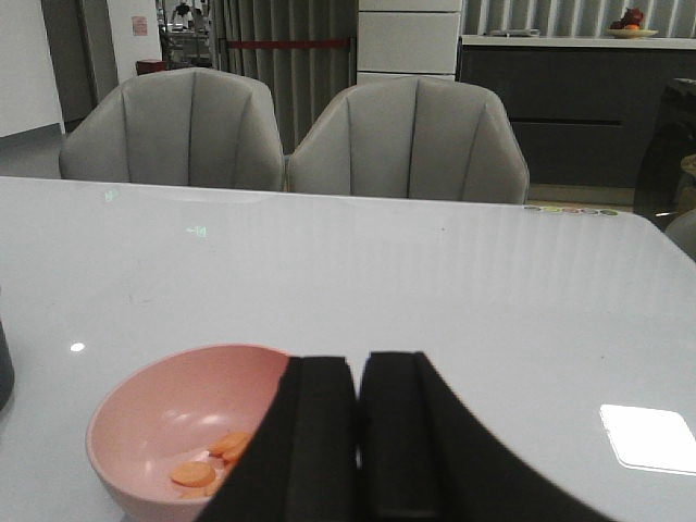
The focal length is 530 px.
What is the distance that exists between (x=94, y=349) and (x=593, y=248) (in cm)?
58.8

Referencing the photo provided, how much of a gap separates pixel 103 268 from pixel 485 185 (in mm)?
706

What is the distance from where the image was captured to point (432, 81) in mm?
1153

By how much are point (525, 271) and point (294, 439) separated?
0.588 metres

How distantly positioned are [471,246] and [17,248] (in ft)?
1.886

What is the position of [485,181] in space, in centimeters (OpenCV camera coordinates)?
(27.3, -13.1, 104.1)

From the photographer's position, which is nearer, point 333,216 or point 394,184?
point 333,216

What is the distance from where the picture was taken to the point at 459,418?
0.087 m

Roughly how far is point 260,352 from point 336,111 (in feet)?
2.737

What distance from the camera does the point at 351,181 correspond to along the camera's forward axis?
3.759ft

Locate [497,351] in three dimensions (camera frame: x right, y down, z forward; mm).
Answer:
(135, 92, 476)

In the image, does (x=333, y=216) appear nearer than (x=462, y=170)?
Yes

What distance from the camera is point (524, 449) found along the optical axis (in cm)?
36.8

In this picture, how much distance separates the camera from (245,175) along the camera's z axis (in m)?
1.139

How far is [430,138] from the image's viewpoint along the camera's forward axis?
44.16 inches

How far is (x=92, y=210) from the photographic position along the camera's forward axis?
2.682 feet

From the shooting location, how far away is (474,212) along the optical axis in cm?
81.9

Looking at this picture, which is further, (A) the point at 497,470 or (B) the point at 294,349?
(B) the point at 294,349

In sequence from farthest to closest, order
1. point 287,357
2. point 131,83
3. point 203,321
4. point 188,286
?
point 131,83
point 188,286
point 203,321
point 287,357

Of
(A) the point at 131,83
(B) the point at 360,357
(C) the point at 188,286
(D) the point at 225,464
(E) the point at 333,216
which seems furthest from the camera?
(A) the point at 131,83

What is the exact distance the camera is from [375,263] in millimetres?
644

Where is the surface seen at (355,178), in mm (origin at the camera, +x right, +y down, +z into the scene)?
(22, -149, 1145)

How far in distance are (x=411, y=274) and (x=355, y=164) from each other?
0.567 metres
